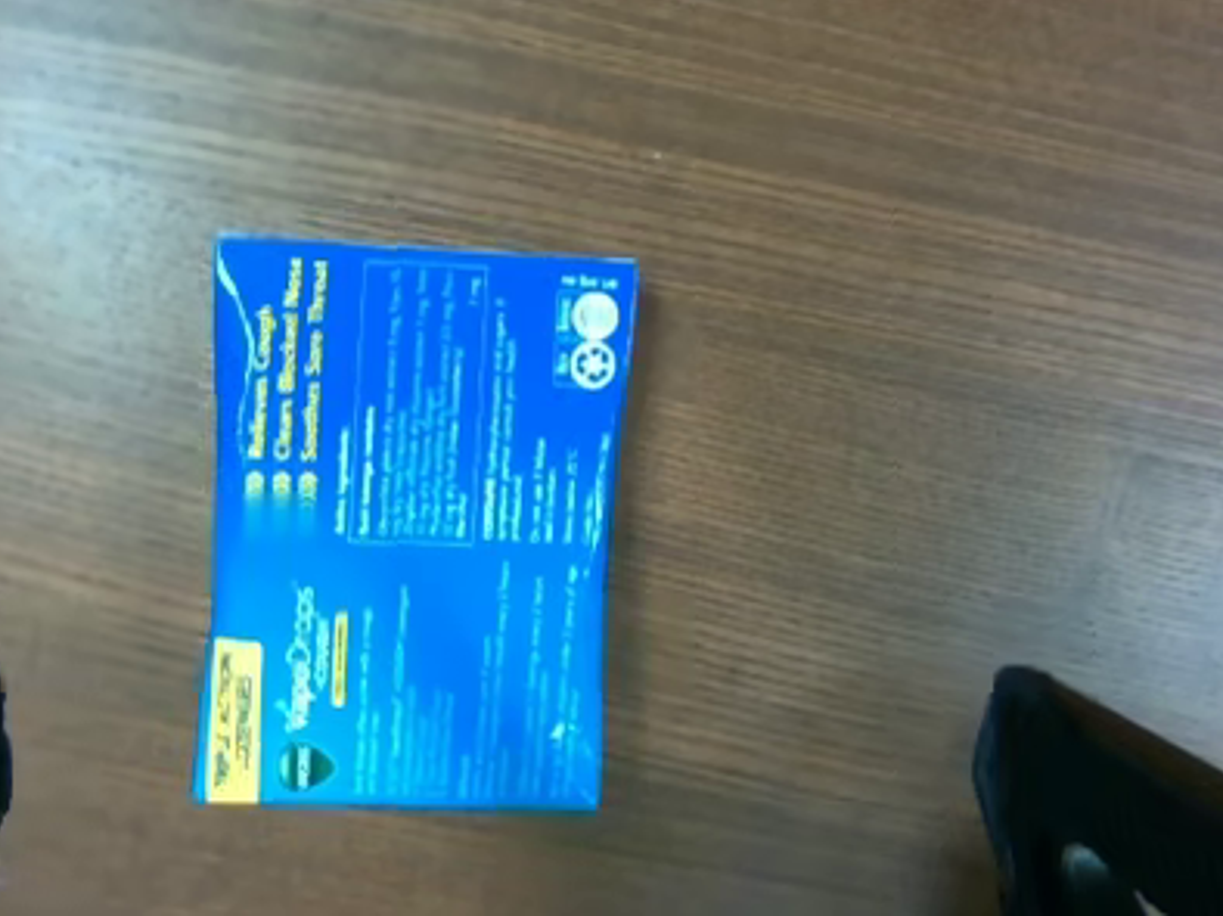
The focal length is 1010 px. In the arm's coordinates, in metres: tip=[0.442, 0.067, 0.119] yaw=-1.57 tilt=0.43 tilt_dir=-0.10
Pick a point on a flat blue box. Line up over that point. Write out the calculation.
Flat blue box: at (420, 529)
Going straight down, the gripper lands at: (470, 521)
Error right in the image ≈ -0.010 m
Error up in the image ≈ -0.002 m
Image right, in the arm's axes = (cos(yaw), sin(yaw)) = (cos(-1.57), sin(-1.57)) = (0.001, -1.000)
Image up, in the arm's axes = (-sin(yaw), cos(yaw)) = (1.000, 0.001)
Move = error right × image right + error up × image up = -0.010 × (0.001, -1.000) + (-0.002) × (1.000, 0.001) = (-0.002, 0.010) m
Target = tip + move = (0.442, 0.067) + (-0.002, 0.010) = (0.440, 0.077) m
Length of the move = √((-0.002)² + 0.010²) = 0.010 m
Lined up to begin with (within 0.02 m)? 0.010 < 0.02, so yes
